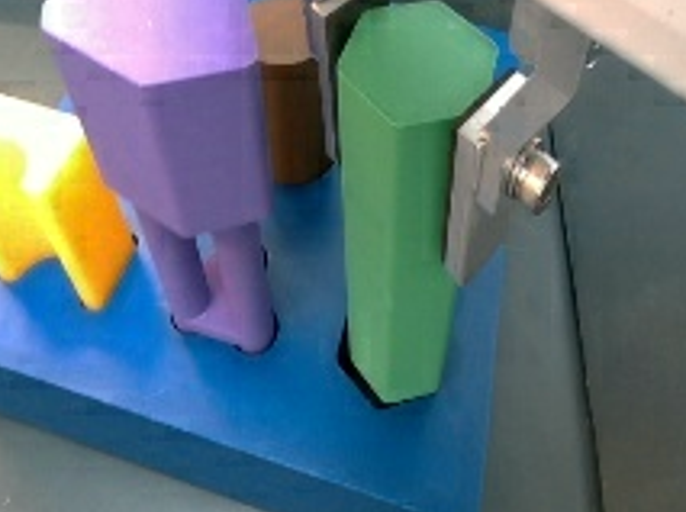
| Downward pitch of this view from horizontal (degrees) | 50° |
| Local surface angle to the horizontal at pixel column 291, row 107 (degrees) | 89° |
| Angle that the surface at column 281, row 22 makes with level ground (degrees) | 1° |
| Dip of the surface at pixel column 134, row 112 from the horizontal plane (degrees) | 88° |
